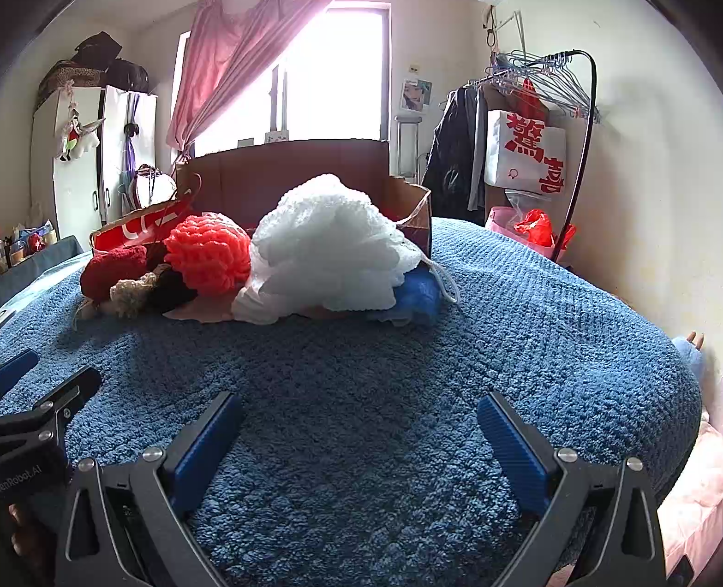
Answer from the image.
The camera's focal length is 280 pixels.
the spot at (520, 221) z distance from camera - 0.898 m
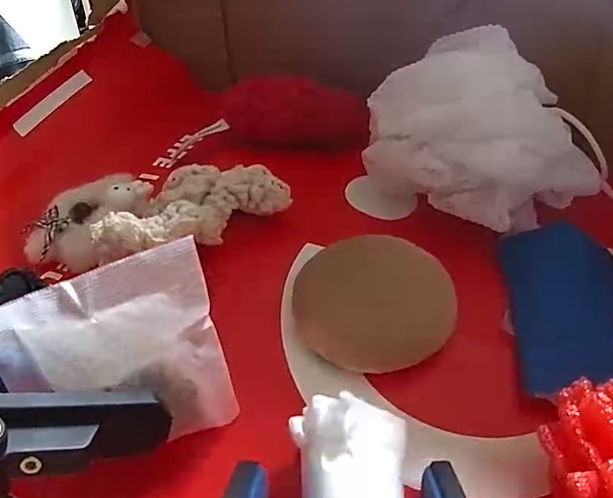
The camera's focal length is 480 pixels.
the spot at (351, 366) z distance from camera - 0.144 m
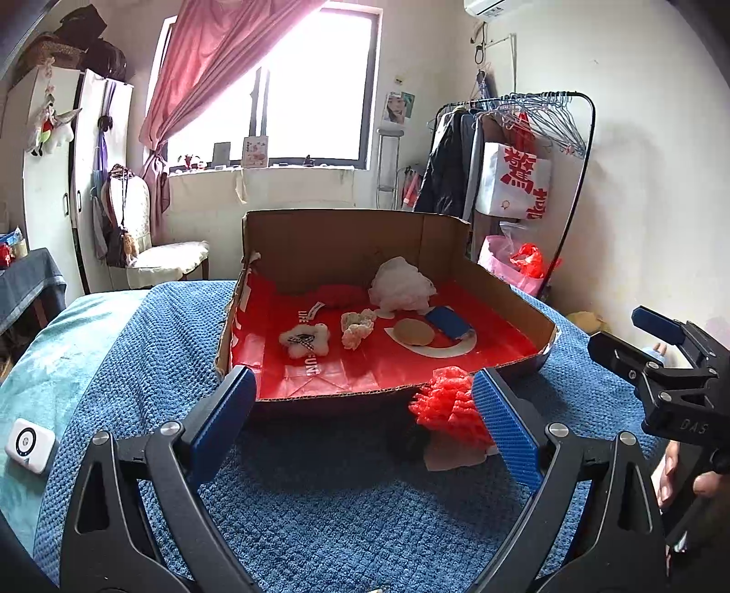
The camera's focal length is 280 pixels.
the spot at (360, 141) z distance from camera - 1.863 m
